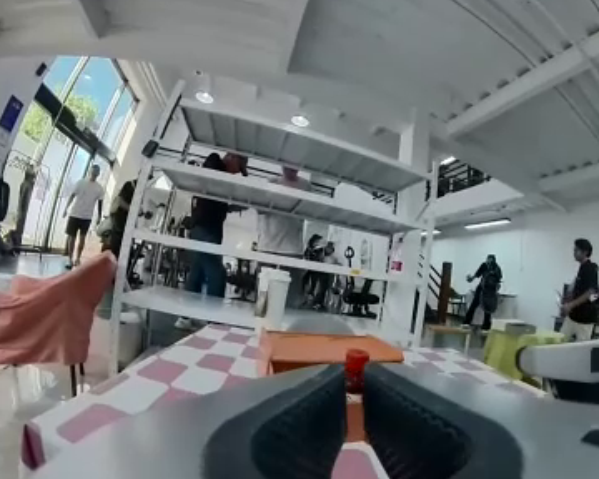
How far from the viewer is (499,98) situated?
1677 mm

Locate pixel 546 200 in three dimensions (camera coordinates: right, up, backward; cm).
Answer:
(390.5, 67.2, -281.2)

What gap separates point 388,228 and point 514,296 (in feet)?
13.598

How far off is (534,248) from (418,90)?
4041 mm

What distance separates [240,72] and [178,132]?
254.36 inches

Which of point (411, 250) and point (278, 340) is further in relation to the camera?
point (411, 250)

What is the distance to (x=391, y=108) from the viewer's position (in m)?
2.329

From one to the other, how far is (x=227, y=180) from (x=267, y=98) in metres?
6.543

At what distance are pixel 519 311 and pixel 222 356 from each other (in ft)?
18.280

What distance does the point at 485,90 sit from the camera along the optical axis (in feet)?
5.842

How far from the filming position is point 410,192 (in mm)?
2232

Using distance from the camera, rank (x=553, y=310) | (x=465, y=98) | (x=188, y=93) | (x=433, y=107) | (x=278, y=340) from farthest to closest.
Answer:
(x=188, y=93) > (x=553, y=310) > (x=433, y=107) > (x=465, y=98) > (x=278, y=340)

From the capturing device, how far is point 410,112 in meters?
2.364

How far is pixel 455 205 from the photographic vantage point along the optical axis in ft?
15.114

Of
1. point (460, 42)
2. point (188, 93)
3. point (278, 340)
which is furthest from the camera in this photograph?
point (188, 93)

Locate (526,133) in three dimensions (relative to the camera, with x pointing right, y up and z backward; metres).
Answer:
(2.565, 1.282, -2.050)

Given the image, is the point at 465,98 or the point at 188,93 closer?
the point at 465,98

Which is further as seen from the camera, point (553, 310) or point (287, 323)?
point (553, 310)

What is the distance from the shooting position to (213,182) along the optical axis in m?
1.647

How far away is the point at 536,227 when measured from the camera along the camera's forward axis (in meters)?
3.564

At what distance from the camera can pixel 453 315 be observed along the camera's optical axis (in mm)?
5046

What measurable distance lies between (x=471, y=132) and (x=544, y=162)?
128.6 centimetres

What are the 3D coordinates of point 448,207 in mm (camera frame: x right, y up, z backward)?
(3183, 728, -4774)
